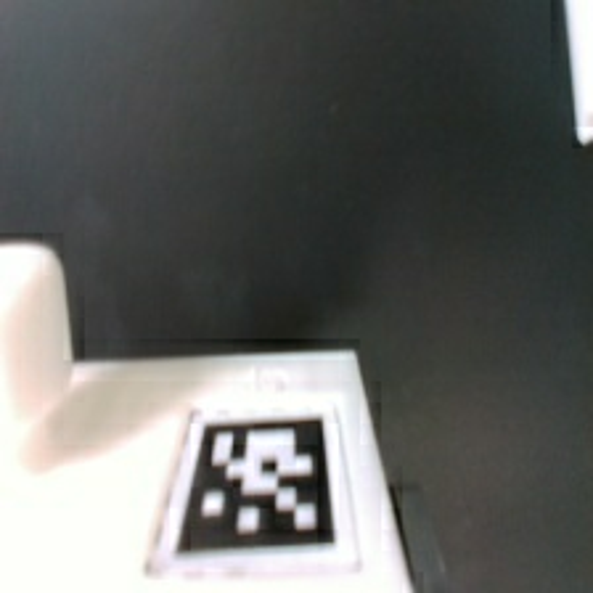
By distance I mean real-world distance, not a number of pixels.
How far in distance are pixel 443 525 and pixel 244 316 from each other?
0.066 m

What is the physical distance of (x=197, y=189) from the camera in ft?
0.347

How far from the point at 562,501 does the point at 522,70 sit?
0.069m

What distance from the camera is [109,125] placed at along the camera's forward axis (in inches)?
4.07

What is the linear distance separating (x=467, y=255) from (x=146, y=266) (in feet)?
0.272

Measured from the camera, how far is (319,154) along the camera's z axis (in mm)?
104

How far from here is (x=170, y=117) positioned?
10.3 centimetres

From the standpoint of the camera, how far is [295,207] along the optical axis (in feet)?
0.348

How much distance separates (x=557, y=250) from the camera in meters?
0.108

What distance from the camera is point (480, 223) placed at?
0.107 metres

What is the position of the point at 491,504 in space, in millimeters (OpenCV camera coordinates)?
(54, 34, 119)

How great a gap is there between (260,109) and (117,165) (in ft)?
0.121

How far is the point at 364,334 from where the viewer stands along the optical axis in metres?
0.111

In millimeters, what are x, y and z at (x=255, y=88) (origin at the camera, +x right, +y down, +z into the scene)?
(-11, -28, 102)

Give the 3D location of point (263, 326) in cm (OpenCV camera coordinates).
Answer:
(-1.0, 0.5, 11.1)

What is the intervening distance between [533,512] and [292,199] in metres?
0.085

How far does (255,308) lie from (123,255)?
3.5cm

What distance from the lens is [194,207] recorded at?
0.106 m
